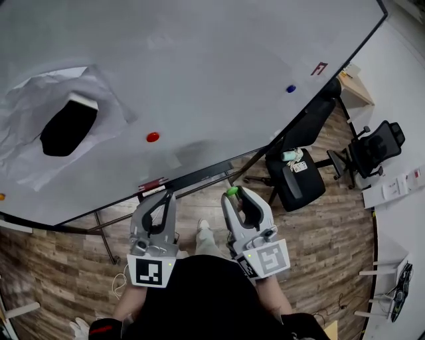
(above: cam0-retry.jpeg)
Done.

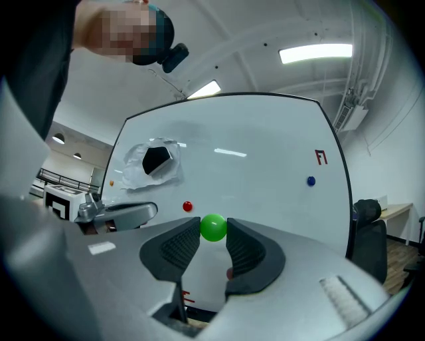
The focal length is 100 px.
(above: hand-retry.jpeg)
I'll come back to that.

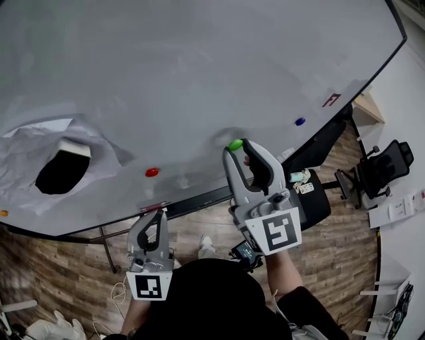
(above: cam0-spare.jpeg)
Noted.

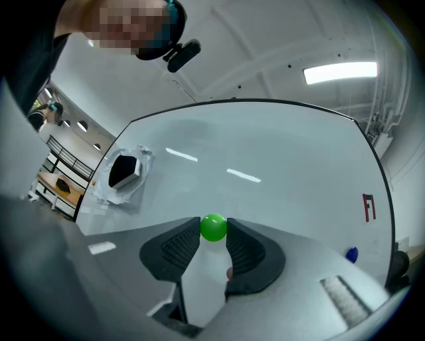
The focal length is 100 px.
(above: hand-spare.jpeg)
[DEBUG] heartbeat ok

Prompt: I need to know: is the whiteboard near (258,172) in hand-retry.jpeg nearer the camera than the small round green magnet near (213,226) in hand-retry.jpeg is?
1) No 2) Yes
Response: 1)

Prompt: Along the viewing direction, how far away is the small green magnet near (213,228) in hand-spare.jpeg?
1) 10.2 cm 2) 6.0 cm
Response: 1)

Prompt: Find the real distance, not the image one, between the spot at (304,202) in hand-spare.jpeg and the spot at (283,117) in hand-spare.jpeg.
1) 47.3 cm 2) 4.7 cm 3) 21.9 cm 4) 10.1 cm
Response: 3)

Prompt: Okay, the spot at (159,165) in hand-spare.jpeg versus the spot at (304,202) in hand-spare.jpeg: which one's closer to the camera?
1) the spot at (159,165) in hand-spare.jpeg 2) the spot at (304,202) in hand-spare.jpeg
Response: 2)

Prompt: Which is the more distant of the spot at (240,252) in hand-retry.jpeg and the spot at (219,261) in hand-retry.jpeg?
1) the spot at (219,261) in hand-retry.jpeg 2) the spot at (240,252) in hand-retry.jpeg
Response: 1)

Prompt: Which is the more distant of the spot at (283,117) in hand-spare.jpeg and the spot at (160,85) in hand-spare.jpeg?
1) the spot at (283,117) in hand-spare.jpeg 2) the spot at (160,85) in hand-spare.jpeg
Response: 2)

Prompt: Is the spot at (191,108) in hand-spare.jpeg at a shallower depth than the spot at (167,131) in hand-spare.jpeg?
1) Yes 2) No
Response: 2)

